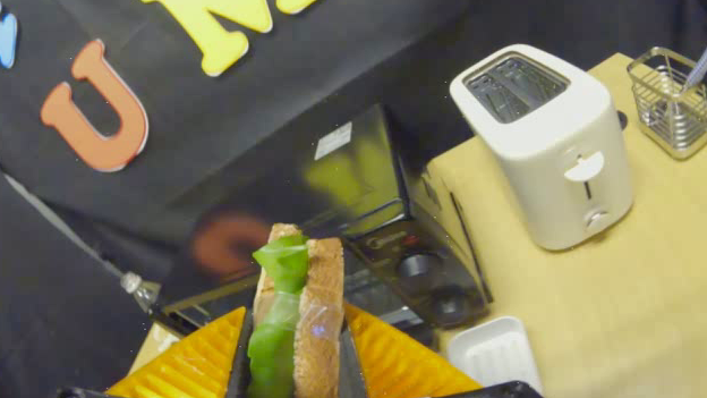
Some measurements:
> What is the distance between the camera and the lettuce sandwich located at (297, 340)?
The camera sees the lettuce sandwich located at (297, 340) at a depth of 112mm.
> What is the distance between the camera and the spot at pixel (313, 62)?
Seen from the camera, the spot at pixel (313, 62) lies at a depth of 579mm.
> distance camera the spot at pixel (34, 375)
Measured from the camera, the spot at pixel (34, 375) is 617mm away.
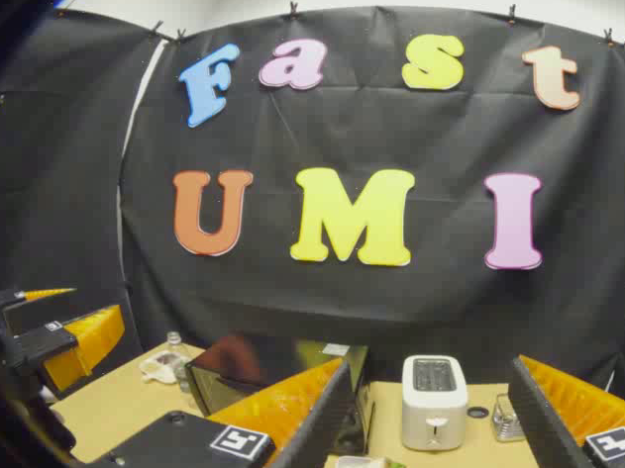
> What is the distance between the camera and the small bottle located at (172, 357)?
The camera sees the small bottle located at (172, 357) at a depth of 600mm.
> What is the distance between the camera and the spot at pixel (254, 282)?
Seen from the camera, the spot at pixel (254, 282) lies at a depth of 930mm.
> distance camera the spot at pixel (277, 405)
Measured from the camera, the spot at pixel (277, 405) is 105mm away.
